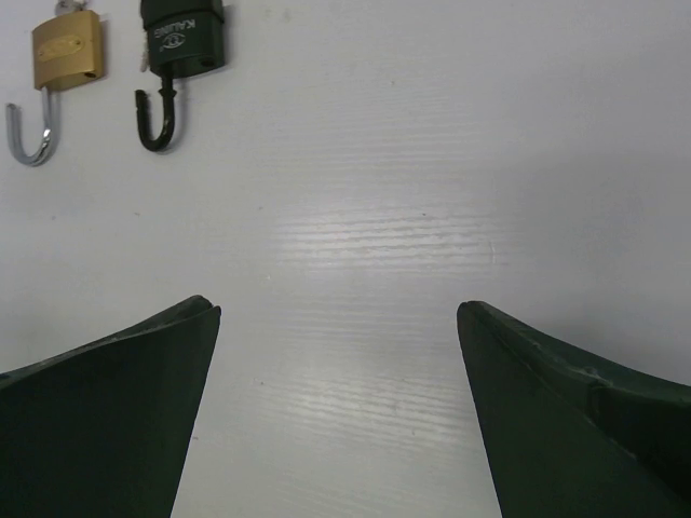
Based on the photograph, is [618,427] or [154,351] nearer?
[618,427]

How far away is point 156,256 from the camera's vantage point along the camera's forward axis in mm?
312

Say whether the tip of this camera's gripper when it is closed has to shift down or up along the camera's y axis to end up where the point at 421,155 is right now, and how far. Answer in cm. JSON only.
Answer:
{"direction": "up", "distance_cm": 7.8}

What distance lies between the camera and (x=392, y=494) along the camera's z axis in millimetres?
243

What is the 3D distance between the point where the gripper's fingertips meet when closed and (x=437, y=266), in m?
0.111

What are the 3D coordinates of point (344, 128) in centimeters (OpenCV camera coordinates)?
(0.1, -8.1, 26.9)

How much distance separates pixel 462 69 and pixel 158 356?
228 millimetres

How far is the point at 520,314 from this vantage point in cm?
22.7

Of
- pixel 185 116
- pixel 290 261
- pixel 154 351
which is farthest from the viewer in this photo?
pixel 185 116

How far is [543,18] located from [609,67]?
0.045m

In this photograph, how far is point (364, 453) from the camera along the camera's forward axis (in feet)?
0.819

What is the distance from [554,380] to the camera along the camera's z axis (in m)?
0.083

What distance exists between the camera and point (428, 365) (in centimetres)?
24.1

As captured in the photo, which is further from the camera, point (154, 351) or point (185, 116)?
point (185, 116)

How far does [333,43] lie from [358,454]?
259 millimetres

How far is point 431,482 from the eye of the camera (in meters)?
0.236

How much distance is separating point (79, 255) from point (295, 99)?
0.215 meters

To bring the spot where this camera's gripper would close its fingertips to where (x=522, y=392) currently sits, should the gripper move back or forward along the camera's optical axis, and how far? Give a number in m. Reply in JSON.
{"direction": "back", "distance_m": 0.051}

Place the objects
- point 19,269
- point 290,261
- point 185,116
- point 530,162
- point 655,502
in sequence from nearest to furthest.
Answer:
point 655,502 < point 530,162 < point 290,261 < point 185,116 < point 19,269

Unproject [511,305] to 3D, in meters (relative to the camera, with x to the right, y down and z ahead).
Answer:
(0.091, 0.027, 0.229)

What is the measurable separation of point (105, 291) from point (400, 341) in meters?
0.232

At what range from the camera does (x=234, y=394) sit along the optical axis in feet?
0.922

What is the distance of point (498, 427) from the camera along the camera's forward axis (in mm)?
113

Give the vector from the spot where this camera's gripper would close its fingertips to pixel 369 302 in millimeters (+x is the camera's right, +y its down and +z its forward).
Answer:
(19, 10, 106)

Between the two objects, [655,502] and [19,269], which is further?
[19,269]

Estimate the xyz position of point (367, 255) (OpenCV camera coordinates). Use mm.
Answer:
(15, 0, 258)

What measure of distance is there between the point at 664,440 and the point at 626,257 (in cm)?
18.8
